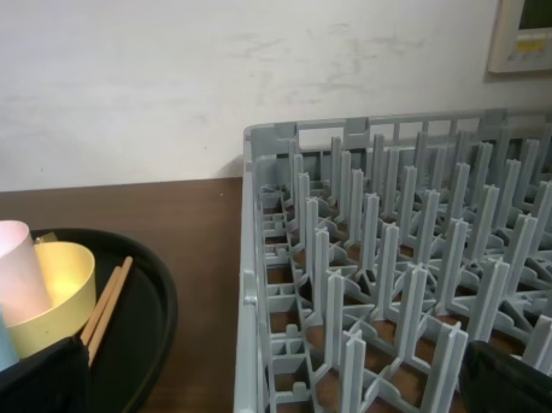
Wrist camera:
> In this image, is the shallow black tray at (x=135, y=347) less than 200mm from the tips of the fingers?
no
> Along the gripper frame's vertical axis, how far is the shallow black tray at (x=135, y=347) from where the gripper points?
160mm down
